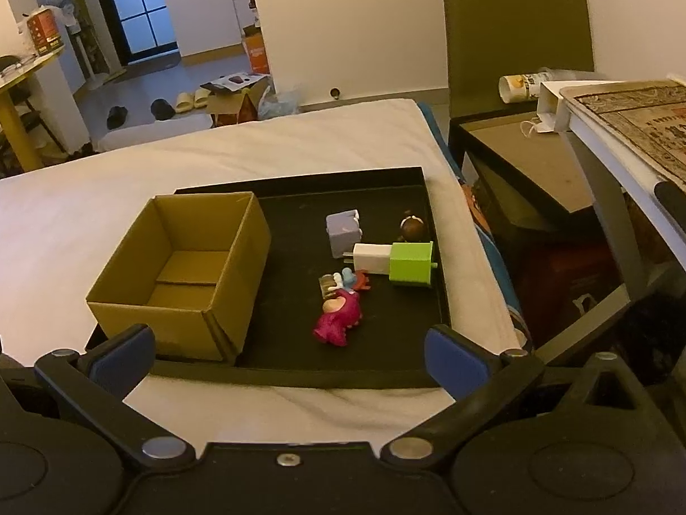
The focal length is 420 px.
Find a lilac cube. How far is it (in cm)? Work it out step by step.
Location: (345, 233)
Edges: (340, 212), (350, 257)
Size in pixels = √((350 − 340)² + (257 − 212)²) = 46 px
Actual size ≈ 5.7 cm
Distance = focal length × actual size ÷ size in pixels = 420 × 5.7 ÷ 46 = 52.0 cm
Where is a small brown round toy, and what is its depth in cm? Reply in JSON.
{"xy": [412, 225], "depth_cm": 49.5}
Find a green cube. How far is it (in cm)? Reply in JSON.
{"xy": [412, 263], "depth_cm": 43.2}
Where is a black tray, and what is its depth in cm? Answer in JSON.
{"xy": [389, 370], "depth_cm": 35.2}
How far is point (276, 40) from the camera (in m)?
1.592
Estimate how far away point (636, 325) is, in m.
0.502
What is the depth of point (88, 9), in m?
2.754
